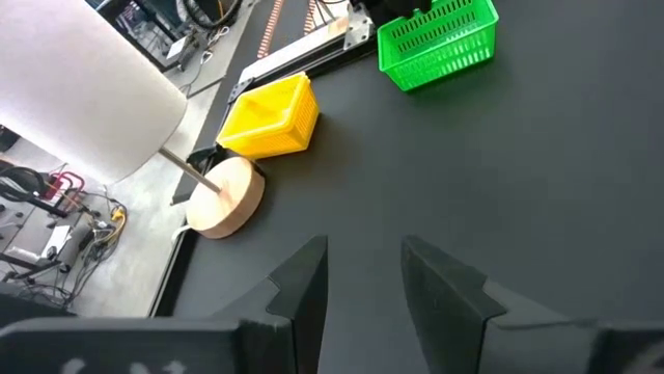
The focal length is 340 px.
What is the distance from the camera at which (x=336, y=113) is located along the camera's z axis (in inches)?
22.27

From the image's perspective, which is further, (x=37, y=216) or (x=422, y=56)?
(x=37, y=216)

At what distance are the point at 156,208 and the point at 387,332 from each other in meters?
3.140

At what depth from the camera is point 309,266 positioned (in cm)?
8.0

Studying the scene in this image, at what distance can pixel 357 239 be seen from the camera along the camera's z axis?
0.400m

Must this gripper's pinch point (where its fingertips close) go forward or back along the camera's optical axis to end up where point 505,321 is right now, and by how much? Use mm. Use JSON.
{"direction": "back", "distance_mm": 54}

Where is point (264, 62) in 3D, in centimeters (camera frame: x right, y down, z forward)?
(-17.9, -32.1, 84.3)

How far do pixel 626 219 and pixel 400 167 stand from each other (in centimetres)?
22.5

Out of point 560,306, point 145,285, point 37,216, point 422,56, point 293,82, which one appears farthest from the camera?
point 37,216

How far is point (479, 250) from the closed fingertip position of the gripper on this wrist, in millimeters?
249

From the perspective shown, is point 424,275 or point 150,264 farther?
point 150,264

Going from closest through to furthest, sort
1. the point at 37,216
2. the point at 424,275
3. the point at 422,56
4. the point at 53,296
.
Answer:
the point at 424,275 → the point at 422,56 → the point at 53,296 → the point at 37,216

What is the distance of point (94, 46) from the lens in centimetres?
35.4

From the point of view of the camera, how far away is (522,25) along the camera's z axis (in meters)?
0.453

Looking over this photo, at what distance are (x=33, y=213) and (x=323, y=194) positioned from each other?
4.623m

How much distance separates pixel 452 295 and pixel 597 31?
0.470 m

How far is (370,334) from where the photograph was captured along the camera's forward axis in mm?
331

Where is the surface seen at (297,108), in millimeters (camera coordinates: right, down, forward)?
(-60, -130, 535)

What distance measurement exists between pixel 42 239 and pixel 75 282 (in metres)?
0.857

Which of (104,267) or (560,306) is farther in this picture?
(104,267)

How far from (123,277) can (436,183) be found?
2978 millimetres

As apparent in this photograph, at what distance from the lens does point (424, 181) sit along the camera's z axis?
1.300 ft

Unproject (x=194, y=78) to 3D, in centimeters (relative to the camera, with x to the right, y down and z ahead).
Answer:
(-171.8, -136.9, 408.4)

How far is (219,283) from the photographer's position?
1.590ft

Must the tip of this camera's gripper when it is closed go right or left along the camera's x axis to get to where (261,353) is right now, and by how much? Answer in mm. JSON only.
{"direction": "left", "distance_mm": 19}

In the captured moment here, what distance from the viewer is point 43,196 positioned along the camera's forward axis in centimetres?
335.2

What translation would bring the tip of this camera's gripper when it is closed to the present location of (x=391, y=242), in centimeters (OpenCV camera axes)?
(5.3, 3.9, 26.5)
